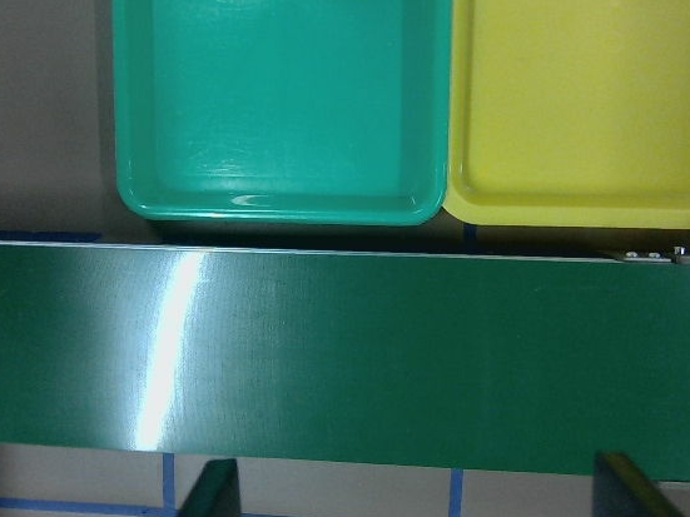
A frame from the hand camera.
**Question:** Find the distance between pixel (546, 102) and the camera. (Unit: millimetres) Number only.
**Answer:** 435

**Question:** Who is nearer to the camera, pixel (407, 482) or pixel (675, 36)?
**Answer:** pixel (675, 36)

**Question:** From this vantage point, how far off is pixel (128, 343)? (Unit: millimetres) Number only.
**Answer:** 422

**Question:** Pixel (546, 102) from pixel (407, 482), distance? (Unit: millimetres) Number only.
**Answer:** 326

**Question:** what depth is pixel (574, 311) at
(Unit: millimetres) Number only.
**Answer:** 385

